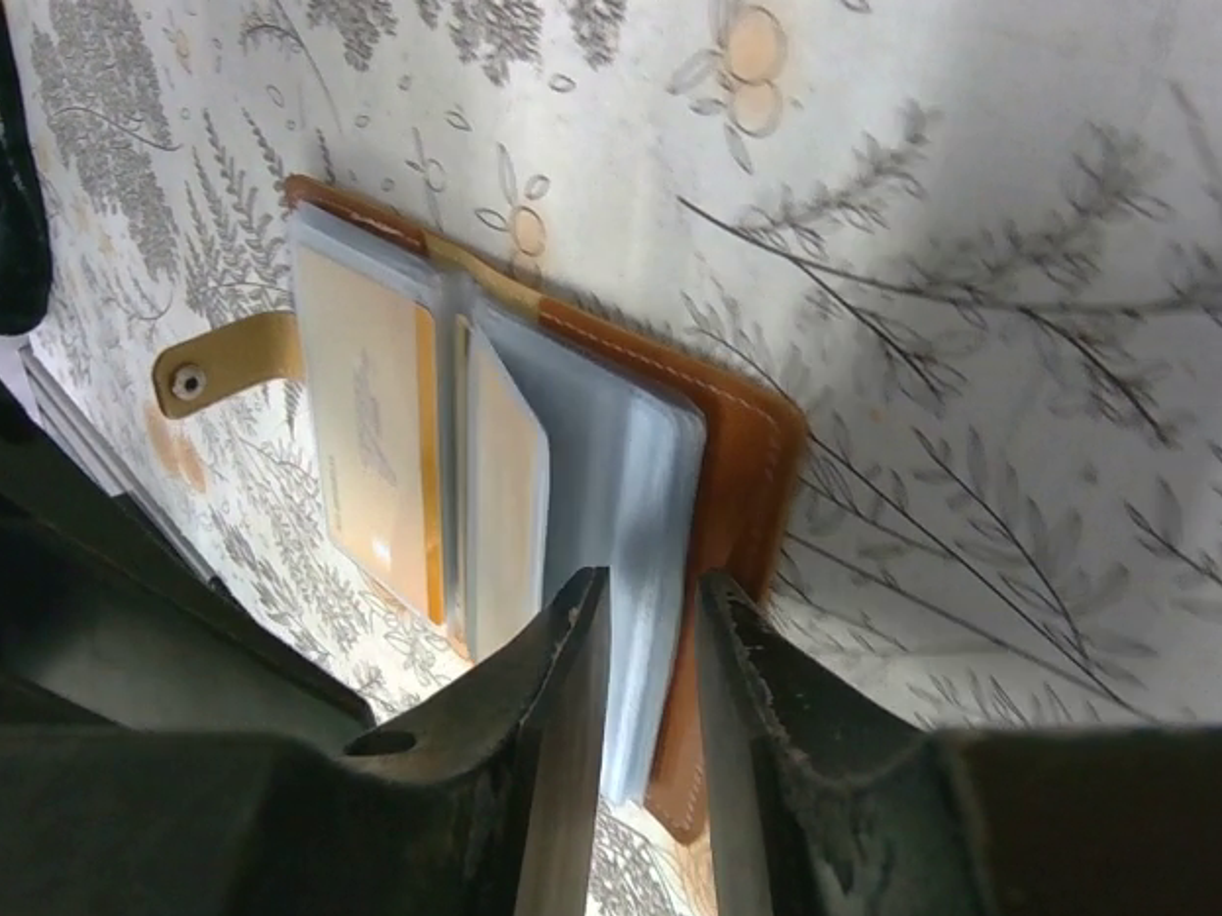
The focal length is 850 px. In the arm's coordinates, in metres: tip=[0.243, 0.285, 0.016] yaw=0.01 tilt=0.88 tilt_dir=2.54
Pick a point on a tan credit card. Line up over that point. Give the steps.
Tan credit card: at (367, 328)
Where the gripper would land: (662, 578)
Error right in the picture ≈ -0.086 m
Error up in the picture ≈ 0.032 m
Picture right, in the arm's axes = (cos(yaw), sin(yaw)) = (cos(0.01), sin(0.01)) = (1.000, 0.010)
Picture up, in the arm's axes = (-sin(yaw), cos(yaw)) = (-0.010, 1.000)
Move = error right * picture right + error up * picture up = -0.086 * (1.000, 0.010) + 0.032 * (-0.010, 1.000) = (-0.086, 0.031) m
Target = tip + move = (0.243, 0.285) + (-0.086, 0.031) = (0.157, 0.316) m
Distance to move = sqrt((-0.086)^2 + 0.031^2) = 0.091 m
Lined up to begin with (within 0.02 m)? 0.091 >= 0.02, so no
